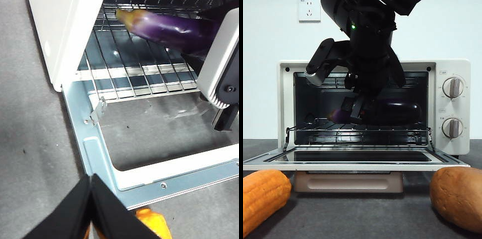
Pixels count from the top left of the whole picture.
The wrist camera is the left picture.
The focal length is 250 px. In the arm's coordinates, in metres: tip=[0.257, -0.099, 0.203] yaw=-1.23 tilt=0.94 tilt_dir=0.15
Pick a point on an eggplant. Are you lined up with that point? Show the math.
Eggplant: pixel (170, 28)
Where the gripper would land if lowered vertically: (50, 234)
Offset right in the image ~ 0.094 m
Offset up in the image ~ 0.182 m
Image right, in the arm's axes = (cos(yaw), sin(yaw)) = (cos(-1.23), sin(-1.23)) = (0.334, -0.942)
Image up, in the arm's axes = (-sin(yaw), cos(yaw)) = (0.942, 0.334)
Move = offset right * image right + offset up * image up = 0.094 * (0.334, -0.942) + 0.182 * (0.942, 0.334) = (0.203, -0.028) m
Goal = tip + move = (0.257, -0.099) + (0.203, -0.028) = (0.460, -0.127) m
Distance to move = sqrt(0.203**2 + (-0.028)**2) = 0.205 m
Lined up (within 0.02 m)? 0.205 >= 0.02, so no
